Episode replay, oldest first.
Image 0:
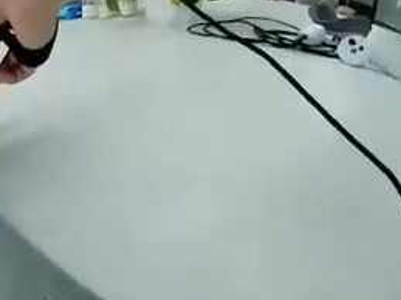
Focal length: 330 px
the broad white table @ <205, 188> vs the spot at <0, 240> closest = the spot at <0, 240>
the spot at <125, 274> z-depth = 15.0 centimetres
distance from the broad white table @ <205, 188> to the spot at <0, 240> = 13.1 centimetres
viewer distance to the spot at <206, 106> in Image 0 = 32.1 centimetres
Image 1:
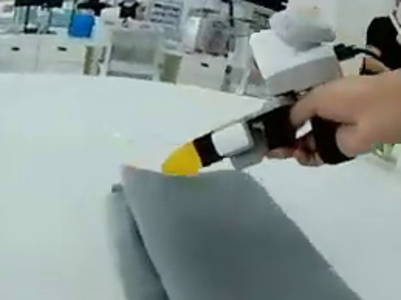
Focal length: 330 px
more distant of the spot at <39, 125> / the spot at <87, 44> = the spot at <87, 44>
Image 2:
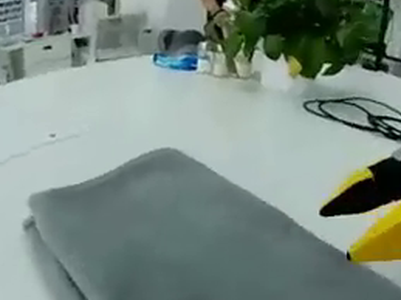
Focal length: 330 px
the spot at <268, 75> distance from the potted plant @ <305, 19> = 18.7 centimetres
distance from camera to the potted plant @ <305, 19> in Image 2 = 63.0 centimetres
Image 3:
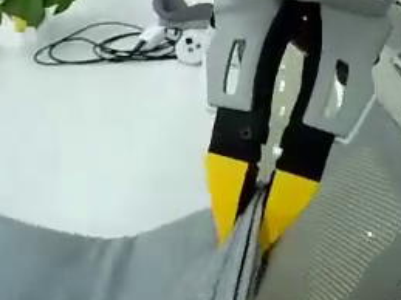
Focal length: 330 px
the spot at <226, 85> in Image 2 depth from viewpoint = 76.5 centimetres
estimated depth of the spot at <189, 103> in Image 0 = 32.3 centimetres
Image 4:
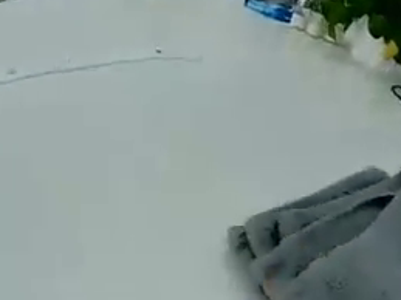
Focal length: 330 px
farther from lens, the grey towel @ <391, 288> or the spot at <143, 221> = the spot at <143, 221>
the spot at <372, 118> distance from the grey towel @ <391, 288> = 33.9 centimetres
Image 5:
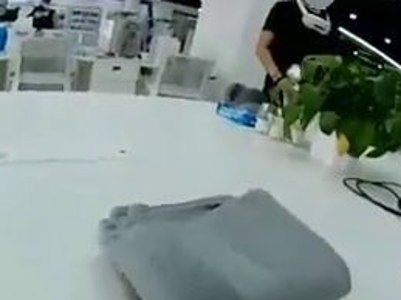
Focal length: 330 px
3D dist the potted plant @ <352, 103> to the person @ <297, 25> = 106.2 centimetres
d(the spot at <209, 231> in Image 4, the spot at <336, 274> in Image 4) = 8.4 centimetres
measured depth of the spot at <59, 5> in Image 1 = 516.6 centimetres
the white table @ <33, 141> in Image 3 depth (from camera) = 39.8 centimetres
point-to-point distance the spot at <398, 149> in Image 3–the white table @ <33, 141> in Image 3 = 41.3 centimetres
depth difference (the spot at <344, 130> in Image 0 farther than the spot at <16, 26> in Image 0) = 12.5 centimetres
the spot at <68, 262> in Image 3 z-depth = 25.7 centimetres
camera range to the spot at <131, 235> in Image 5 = 25.6 centimetres
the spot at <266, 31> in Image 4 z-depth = 69.7 centimetres
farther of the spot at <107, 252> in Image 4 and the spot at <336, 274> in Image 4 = the spot at <107, 252> in Image 4
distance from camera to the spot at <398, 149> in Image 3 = 22.3 centimetres
